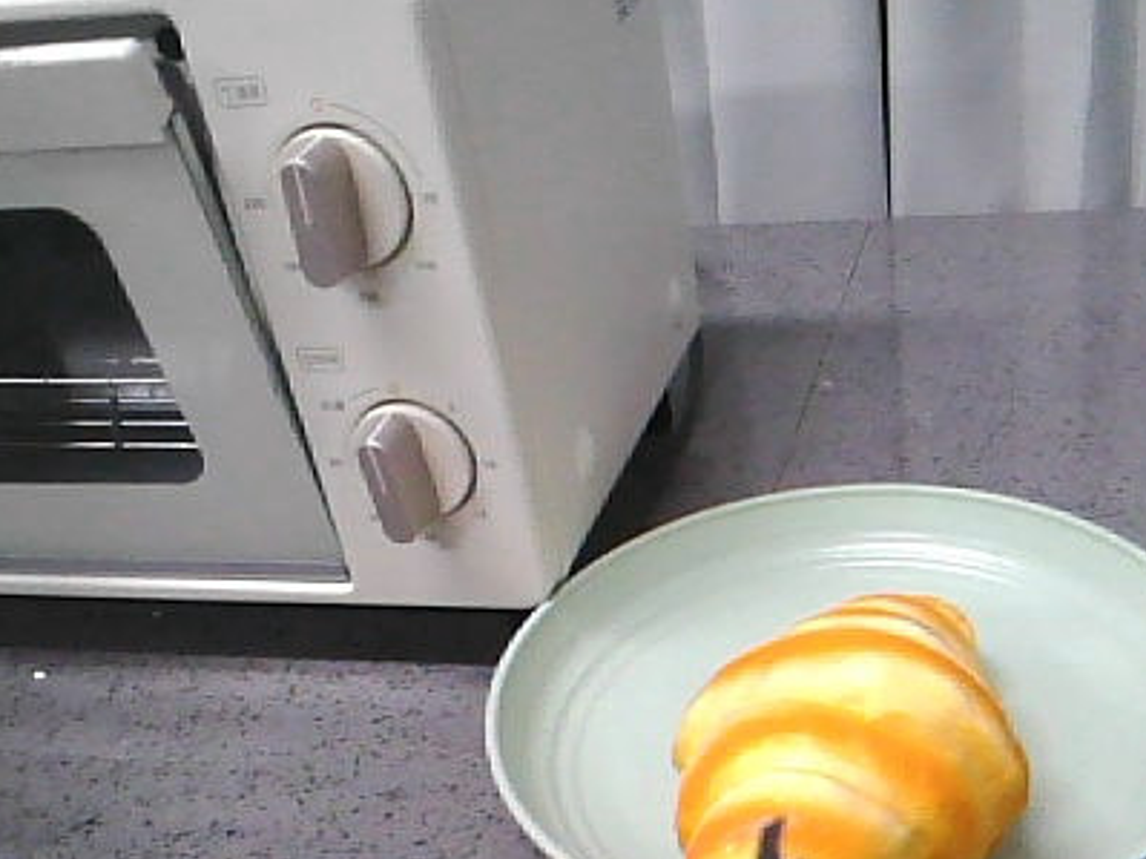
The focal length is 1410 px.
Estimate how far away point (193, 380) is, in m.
0.395
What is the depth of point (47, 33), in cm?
34.3
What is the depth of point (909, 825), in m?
0.296
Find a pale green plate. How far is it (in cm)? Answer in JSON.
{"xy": [1112, 667], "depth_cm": 39.4}
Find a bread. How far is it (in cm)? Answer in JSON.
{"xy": [857, 728], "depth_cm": 30.2}
